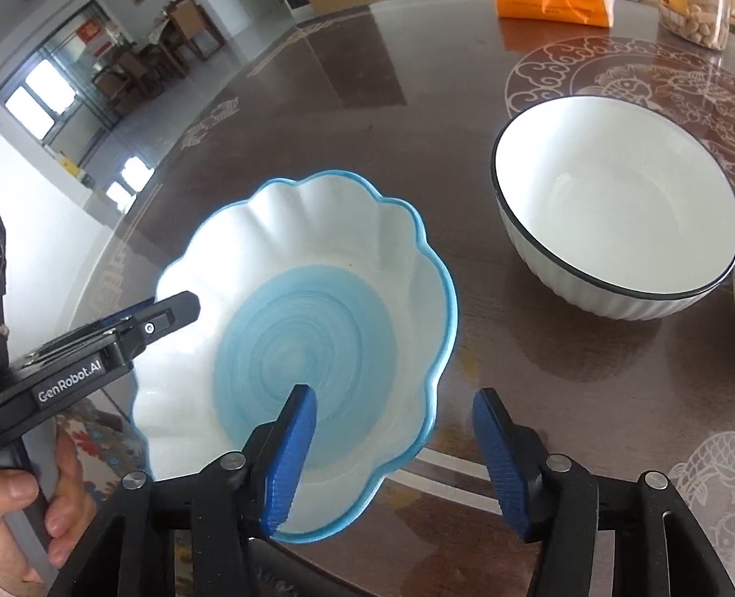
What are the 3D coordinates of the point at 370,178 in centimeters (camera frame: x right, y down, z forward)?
(0.1, -8.4, 23.5)

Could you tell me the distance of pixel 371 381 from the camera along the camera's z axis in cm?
16.0

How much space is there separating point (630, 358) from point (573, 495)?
10.3 centimetres

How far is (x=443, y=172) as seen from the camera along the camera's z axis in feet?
0.702

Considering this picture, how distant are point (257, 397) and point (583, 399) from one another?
0.163 meters

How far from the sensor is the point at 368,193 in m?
0.153

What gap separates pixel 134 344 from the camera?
13.7 cm

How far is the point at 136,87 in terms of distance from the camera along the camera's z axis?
3136 millimetres

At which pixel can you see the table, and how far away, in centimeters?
(370, 115), 27.4 centimeters

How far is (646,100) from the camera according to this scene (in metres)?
0.182

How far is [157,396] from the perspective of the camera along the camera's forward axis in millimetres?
165

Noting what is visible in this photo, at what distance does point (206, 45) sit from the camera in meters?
2.967

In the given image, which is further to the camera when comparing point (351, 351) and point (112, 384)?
point (112, 384)

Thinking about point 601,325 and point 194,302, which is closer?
point 601,325

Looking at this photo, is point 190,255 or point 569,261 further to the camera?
point 190,255

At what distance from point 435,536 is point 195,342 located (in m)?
0.173

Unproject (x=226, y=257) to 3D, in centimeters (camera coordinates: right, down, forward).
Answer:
(-8.7, -2.5, 20.2)

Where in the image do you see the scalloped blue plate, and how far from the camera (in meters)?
(302,337), 0.185 meters

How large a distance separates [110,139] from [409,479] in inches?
211.56
